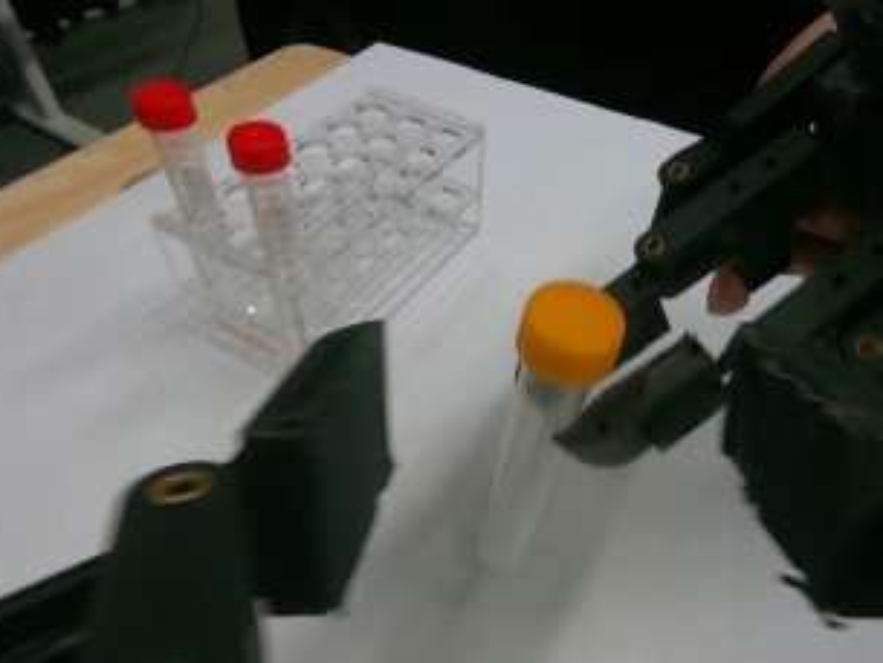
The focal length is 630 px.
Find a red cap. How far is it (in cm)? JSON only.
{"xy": [160, 96], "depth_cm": 23.4}
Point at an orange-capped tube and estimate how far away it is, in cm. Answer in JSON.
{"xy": [571, 328], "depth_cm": 12.6}
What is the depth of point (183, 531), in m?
0.06
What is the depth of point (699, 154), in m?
0.17
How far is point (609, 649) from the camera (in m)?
0.23
